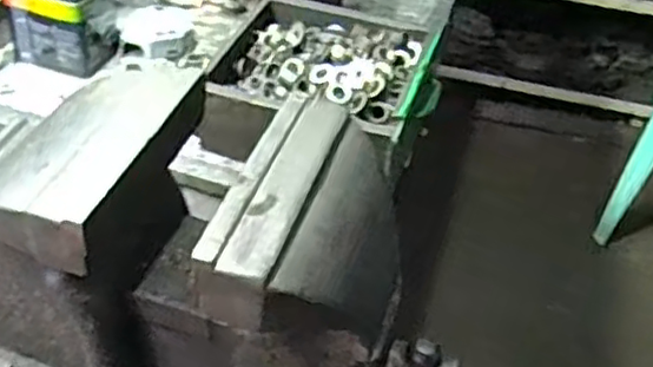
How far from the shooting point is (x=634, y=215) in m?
2.544

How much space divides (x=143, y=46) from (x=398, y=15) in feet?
1.347

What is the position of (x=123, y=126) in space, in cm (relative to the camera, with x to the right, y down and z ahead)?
(-15.4, -4.3, 56.6)

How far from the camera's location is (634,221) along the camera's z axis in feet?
8.388

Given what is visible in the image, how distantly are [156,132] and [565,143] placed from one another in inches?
88.00

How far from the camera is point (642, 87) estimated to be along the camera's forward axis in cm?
257.3

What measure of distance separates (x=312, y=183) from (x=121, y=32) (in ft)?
2.070

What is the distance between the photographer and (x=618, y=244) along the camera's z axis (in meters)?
2.560

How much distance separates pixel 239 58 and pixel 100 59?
211 millimetres

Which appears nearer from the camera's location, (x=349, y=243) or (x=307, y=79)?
(x=349, y=243)

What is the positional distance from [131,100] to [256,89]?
1.116ft

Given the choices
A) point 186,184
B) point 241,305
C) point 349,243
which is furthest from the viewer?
point 186,184

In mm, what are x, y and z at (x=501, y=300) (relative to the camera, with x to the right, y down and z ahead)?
(431, 293, 2025)

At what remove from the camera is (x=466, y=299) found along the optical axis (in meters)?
2.068

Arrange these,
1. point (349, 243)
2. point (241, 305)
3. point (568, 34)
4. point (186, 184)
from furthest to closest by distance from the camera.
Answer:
point (568, 34)
point (186, 184)
point (349, 243)
point (241, 305)

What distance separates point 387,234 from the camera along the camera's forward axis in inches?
23.46

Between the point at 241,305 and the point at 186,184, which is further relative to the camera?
the point at 186,184

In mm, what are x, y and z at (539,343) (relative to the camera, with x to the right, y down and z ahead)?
(500, 383, 1940)

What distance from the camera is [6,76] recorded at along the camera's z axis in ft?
3.382

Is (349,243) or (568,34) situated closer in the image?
(349,243)

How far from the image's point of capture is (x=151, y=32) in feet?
3.465

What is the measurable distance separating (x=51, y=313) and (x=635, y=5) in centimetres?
231.0

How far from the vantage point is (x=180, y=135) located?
0.617 m
